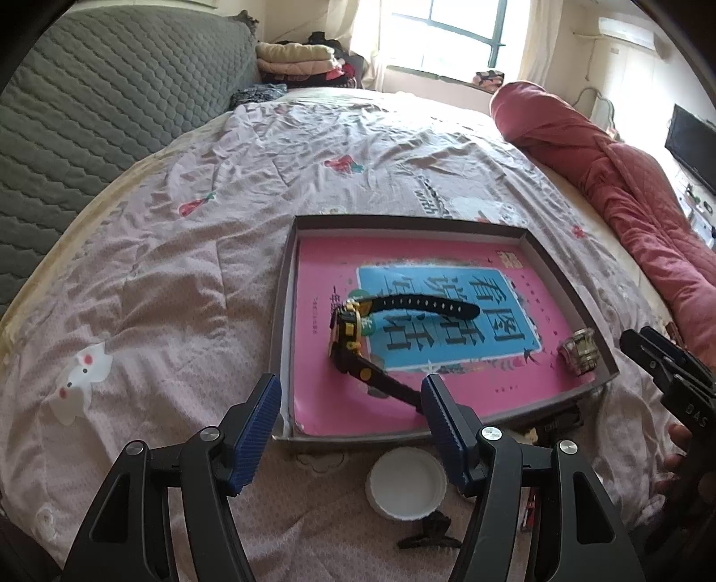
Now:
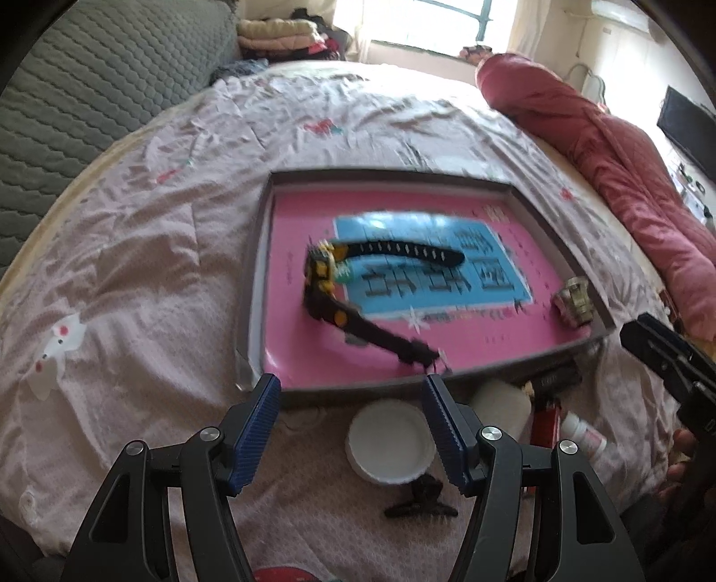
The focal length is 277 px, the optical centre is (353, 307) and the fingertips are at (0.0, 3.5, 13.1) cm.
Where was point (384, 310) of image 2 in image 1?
[404, 363]
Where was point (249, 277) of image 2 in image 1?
[278, 329]
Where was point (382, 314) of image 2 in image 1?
[402, 367]
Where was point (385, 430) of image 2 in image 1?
[401, 474]
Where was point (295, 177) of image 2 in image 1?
[319, 223]
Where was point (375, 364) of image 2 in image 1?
[394, 415]
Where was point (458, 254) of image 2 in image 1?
[473, 307]
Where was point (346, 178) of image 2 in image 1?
[367, 225]
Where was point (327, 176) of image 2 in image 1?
[349, 222]
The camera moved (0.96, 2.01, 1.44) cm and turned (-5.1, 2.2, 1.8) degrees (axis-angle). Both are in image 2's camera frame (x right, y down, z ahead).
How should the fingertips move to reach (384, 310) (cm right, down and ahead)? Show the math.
In image 1: (404, 363)
Lens distortion: small
Without the rotation = (404, 363) rotated by (5.1, -2.2, -1.8) degrees = (394, 336)
Shift in y = 336 - 310 = 26 px
Pixels from centre = 336 - 307 = 29 px
Depth = (focal length · move down - pixels from centre · move ahead) / shift = (277 · 2.01 - 29 · 1.44) / 26 = (556.77 - 41.76) / 26 = 515.01 / 26 = 19.8 cm
Right of the camera = (x - centre x) · depth / focal length = (384 - 353) · 19.8 / 277 = 2.2 cm
Down from the camera = (y - centre y) · depth / focal length = (310 - 307) · 19.8 / 277 = 0.2 cm
Offset = (right, down, depth) - fingertips = (2.2, 0.2, 19.8) - (0.0, 3.5, 13.1) = (2.2, -3.3, 6.7) cm
Between the fingers? no
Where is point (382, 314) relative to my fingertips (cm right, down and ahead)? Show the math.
In image 1: (402, 367)
Lens distortion: small
Without the rotation = (402, 367) rotated by (5.1, -2.2, -1.8) degrees = (392, 340)
Shift in y = 340 - 314 = 26 px
Pixels from centre = 340 - 307 = 33 px
Depth = (focal length · move down - pixels from centre · move ahead) / shift = (277 · 2.01 - 33 · 1.44) / 26 = (556.77 - 47.52) / 26 = 509.25 / 26 = 19.6 cm
Right of the camera = (x - centre x) · depth / focal length = (382 - 353) · 19.6 / 277 = 2.1 cm
Down from the camera = (y - centre y) · depth / focal length = (314 - 307) · 19.6 / 277 = 0.5 cm
Offset = (right, down, depth) - fingertips = (2.1, 0.5, 19.6) - (0.0, 3.5, 13.1) = (2.1, -3.0, 6.5) cm
Between the fingers? no
